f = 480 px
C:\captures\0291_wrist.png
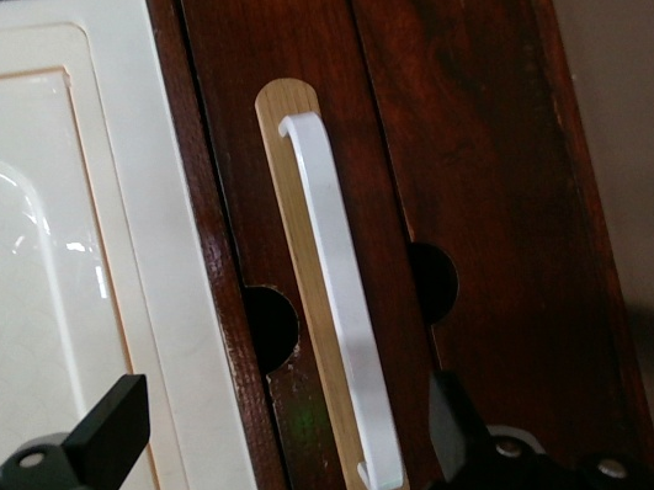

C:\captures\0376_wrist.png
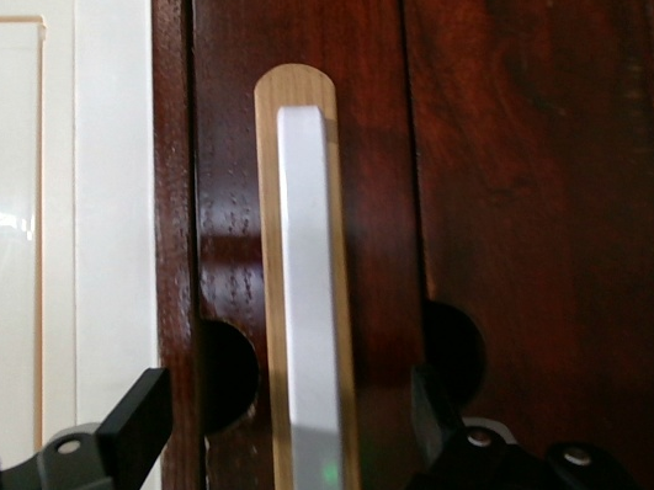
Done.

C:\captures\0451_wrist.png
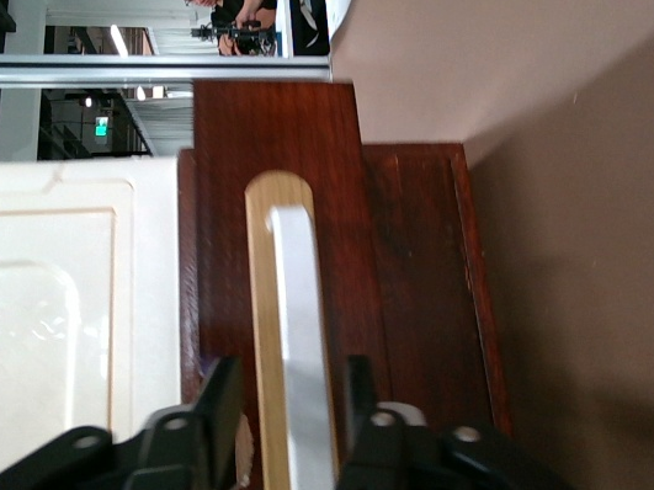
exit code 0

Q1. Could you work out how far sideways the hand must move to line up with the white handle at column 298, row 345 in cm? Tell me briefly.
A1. Something like 0.6 cm right.

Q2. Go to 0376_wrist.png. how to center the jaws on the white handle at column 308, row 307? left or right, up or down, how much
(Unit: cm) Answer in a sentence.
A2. Correction is 0.8 cm right and 2.6 cm up.

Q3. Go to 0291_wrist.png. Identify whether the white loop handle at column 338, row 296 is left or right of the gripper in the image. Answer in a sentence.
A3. For the white loop handle at column 338, row 296, it's right.

